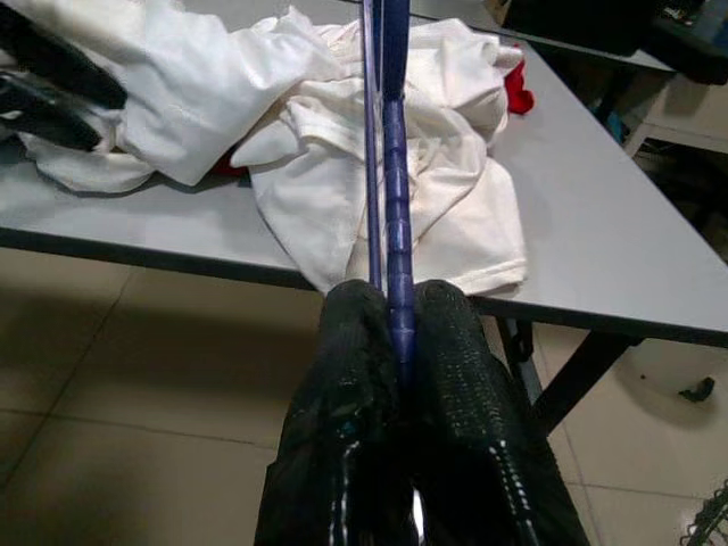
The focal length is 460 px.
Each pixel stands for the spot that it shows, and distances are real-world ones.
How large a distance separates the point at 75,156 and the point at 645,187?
0.507 m

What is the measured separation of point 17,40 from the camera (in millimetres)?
257

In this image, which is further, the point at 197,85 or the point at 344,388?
the point at 197,85

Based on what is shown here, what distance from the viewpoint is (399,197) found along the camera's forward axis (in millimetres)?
103

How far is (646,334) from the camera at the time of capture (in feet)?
1.092

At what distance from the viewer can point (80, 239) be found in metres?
0.270

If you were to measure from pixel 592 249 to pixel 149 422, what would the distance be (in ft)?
2.938

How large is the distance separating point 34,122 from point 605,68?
1097mm

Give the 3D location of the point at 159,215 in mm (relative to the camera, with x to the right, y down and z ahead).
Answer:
(-133, -34, 297)

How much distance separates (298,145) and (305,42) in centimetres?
9.2

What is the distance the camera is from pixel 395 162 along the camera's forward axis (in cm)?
10.6

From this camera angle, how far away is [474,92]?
33.8 cm

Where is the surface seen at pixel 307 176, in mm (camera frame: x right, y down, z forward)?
(-36, -56, 287)

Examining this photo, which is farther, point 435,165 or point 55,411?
point 55,411

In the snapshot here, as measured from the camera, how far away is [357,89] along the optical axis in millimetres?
289

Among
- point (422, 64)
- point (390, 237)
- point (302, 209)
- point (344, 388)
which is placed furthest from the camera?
point (422, 64)

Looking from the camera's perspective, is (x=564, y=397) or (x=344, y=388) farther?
(x=564, y=397)

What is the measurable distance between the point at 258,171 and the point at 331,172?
62 millimetres

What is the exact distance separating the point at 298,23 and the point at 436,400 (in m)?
0.355

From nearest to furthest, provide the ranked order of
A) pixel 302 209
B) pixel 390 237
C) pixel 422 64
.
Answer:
pixel 390 237, pixel 302 209, pixel 422 64

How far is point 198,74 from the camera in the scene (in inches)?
11.61

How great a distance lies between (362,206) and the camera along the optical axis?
281 mm

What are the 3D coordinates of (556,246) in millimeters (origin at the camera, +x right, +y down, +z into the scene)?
(151, -17, 365)
